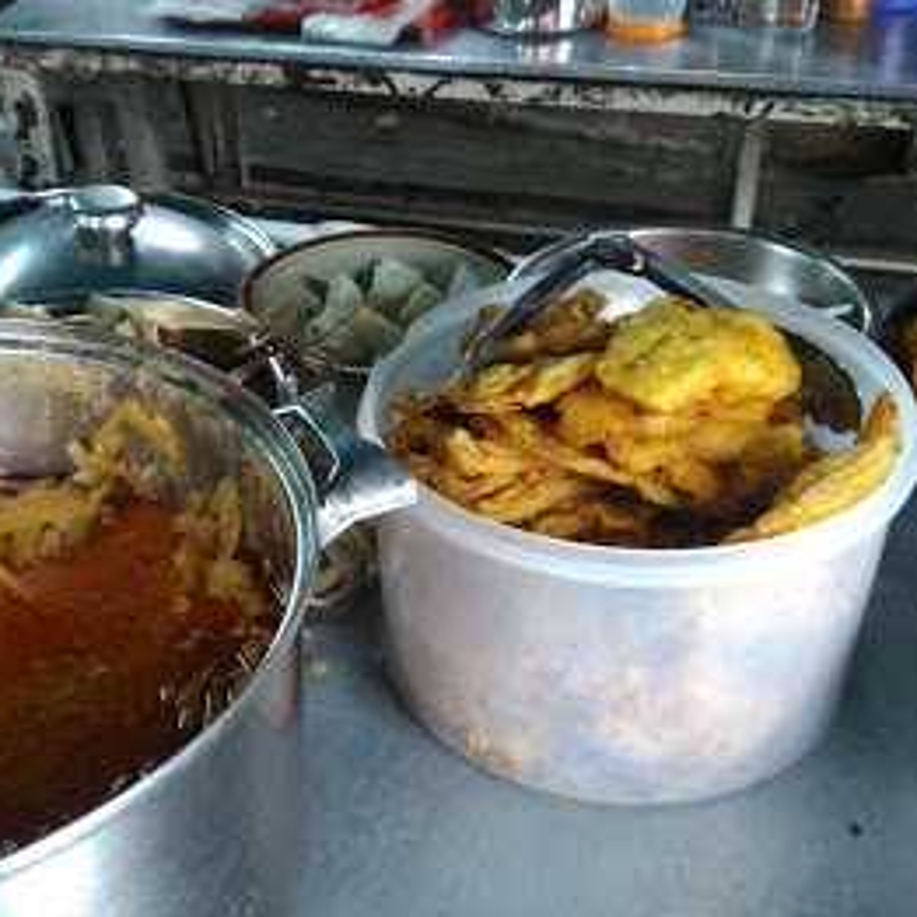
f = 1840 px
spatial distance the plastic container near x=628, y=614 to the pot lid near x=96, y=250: 20.9 in
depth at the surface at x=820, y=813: 38.3 in
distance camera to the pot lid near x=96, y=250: 50.2 in
